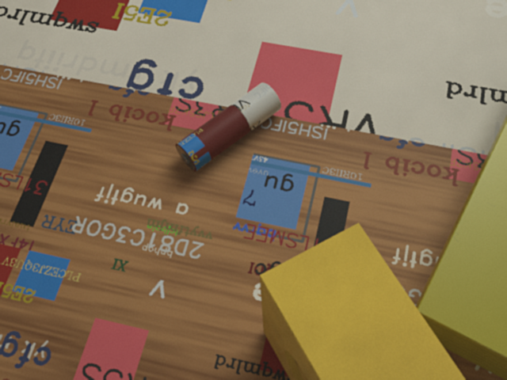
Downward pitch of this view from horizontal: 63 degrees
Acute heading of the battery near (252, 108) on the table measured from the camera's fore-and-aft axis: 53 degrees
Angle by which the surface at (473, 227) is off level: 0 degrees
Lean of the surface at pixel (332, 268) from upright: 90 degrees
